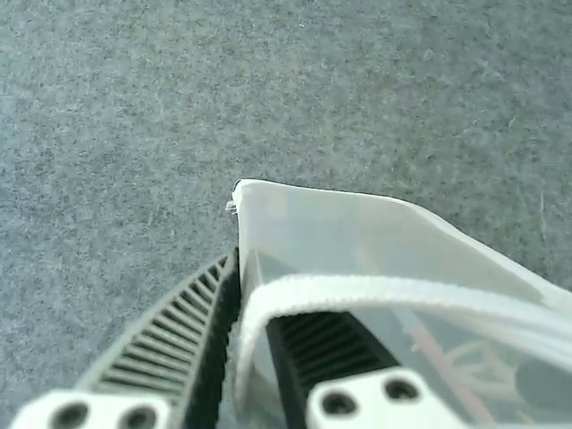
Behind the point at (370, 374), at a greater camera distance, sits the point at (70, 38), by 26.3 centimeters.
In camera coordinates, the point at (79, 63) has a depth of 33.3 centimeters.
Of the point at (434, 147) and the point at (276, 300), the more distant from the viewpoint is the point at (434, 147).
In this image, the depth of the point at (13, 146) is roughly 31.1 centimeters.
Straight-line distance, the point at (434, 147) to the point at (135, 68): 24.8 centimeters.
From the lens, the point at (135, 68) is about 33.2 centimeters away.
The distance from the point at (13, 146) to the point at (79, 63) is 8.5 centimeters.
